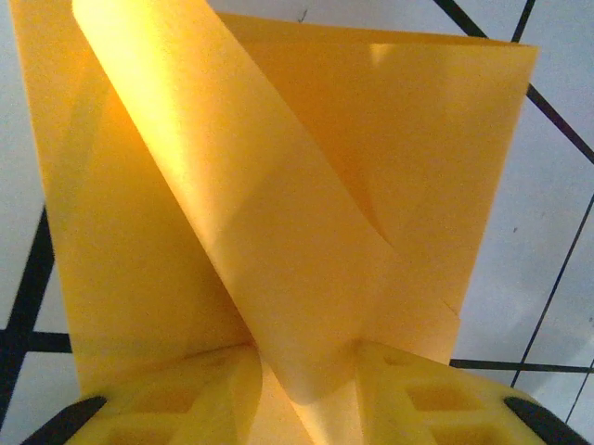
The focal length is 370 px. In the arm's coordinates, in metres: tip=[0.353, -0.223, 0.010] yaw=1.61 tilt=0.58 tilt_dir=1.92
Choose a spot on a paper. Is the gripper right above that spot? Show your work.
Paper: at (327, 158)
Spot straight below the gripper: (300, 358)
Gap right in the picture ≈ 0.007 m
Gap up in the picture ≈ 0.050 m
Picture right, in the arm's axes = (cos(yaw), sin(yaw)) = (cos(1.61), sin(1.61)) = (-0.039, 0.999)
Picture up, in the arm's axes = (-sin(yaw), cos(yaw)) = (-0.999, -0.039)
Move = gap right × picture right + gap up × picture up = 0.007 × (-0.039, 0.999) + 0.050 × (-0.999, -0.039) = (-0.050, 0.005) m
New position = tip + move = (0.353, -0.223) + (-0.050, 0.005) = (0.303, -0.218) m
Distance to move = √((-0.050)² + 0.005²) = 0.050 m
Lined up (within 0.02 m)? 0.050 ≥ 0.02, so no
